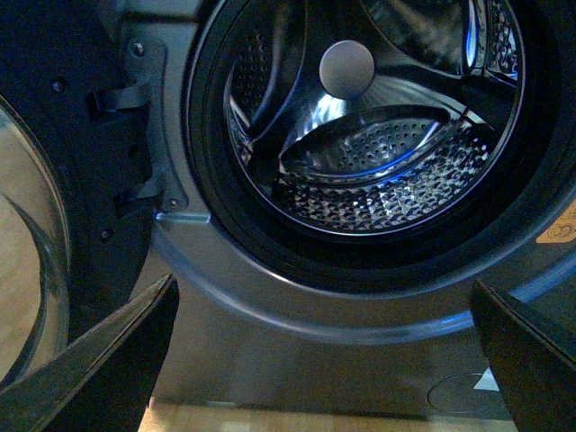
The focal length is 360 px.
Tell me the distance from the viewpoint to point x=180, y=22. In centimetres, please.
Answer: 27.4 cm.
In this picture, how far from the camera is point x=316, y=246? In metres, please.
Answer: 0.453 m.
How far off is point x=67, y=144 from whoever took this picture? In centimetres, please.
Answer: 24.0 cm.
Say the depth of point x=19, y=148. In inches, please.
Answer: 8.4 in.
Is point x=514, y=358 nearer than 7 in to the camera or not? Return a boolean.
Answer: True
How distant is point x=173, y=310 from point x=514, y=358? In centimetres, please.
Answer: 8.4 cm.
